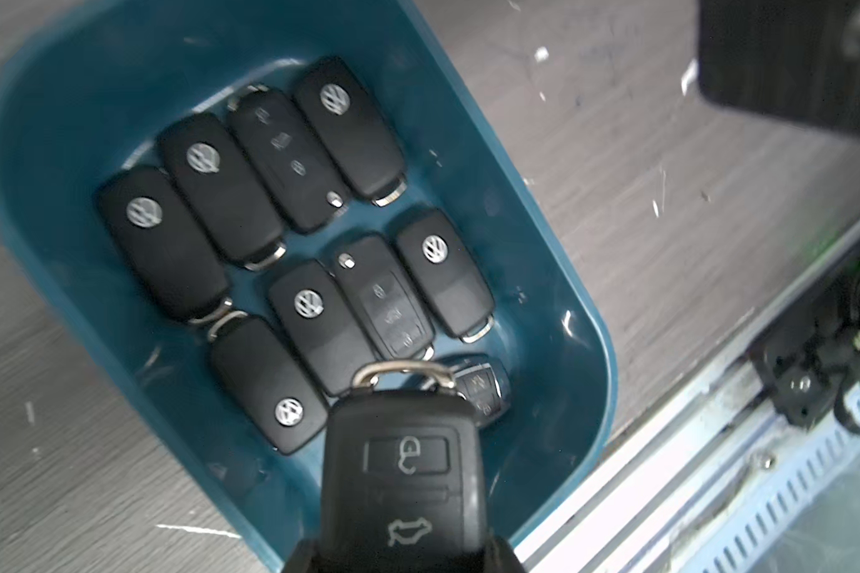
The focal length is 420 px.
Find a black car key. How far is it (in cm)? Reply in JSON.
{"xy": [331, 97], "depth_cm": 20.5}
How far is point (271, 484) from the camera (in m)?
0.193
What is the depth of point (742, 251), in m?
0.288
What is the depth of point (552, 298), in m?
0.190
